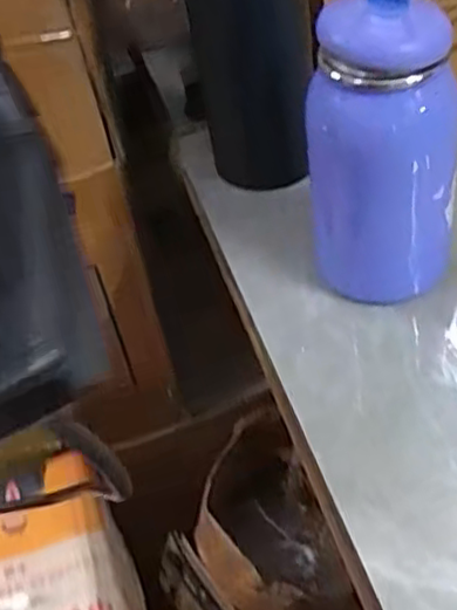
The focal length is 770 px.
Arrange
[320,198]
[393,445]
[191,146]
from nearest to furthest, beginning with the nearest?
[393,445]
[320,198]
[191,146]

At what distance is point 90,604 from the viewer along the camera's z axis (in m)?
0.61

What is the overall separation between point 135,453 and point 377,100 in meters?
0.56

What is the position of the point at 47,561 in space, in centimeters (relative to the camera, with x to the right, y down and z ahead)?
(-14.3, 20.3, 64.5)

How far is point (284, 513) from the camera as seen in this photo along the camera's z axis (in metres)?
0.70

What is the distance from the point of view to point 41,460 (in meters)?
0.74

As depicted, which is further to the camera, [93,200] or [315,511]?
[315,511]

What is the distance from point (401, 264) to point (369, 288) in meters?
0.02

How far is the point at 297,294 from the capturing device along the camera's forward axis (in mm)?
431

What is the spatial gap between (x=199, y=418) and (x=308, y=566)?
0.20 m

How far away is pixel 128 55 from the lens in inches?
28.50

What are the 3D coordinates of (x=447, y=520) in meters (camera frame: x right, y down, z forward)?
(0.092, 0.091, 0.324)

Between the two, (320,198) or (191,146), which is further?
(191,146)

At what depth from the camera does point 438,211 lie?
1.255ft

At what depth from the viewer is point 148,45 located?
70.7cm

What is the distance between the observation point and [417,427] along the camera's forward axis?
1.183ft

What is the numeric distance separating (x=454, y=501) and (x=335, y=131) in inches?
6.89

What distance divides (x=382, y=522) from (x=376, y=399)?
67 mm

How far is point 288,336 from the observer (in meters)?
0.41

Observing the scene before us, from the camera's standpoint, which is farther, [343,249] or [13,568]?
[13,568]

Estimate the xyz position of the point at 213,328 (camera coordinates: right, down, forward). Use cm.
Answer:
(-1.5, 2.5, 84.0)

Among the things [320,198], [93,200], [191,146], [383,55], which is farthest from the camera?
[93,200]

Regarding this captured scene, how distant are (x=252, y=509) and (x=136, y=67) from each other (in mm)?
425
